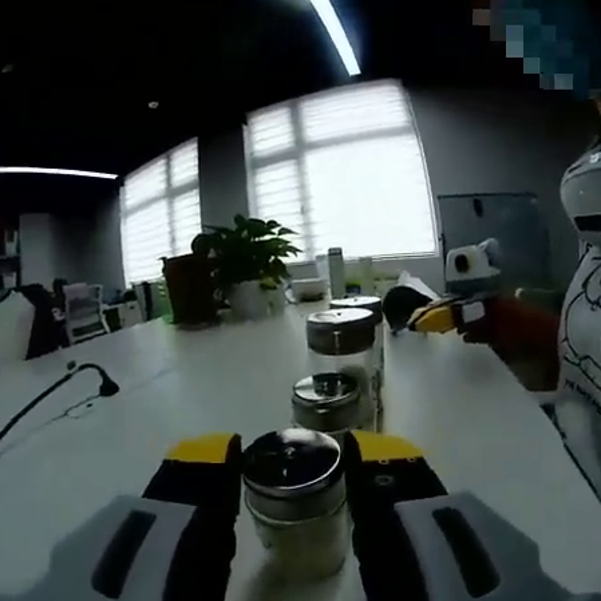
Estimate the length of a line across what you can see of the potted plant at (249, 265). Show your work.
True size ≈ 35.2 cm
Endpoints: (199, 236), (281, 283)
Size in pixels = sqrt((281 - 199)^2 + (283 - 236)^2) = 95 px
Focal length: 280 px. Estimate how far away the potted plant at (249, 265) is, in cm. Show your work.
Depth = focal length * true size / size in pixels = 280 * 35.2 / 95 = 103.7 cm
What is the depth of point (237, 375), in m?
0.45
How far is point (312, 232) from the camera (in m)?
2.56
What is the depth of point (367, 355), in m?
0.21
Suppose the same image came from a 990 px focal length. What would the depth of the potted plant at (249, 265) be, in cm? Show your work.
Depth = focal length * true size / size in pixels = 990 * 35.2 / 95 = 366.8 cm
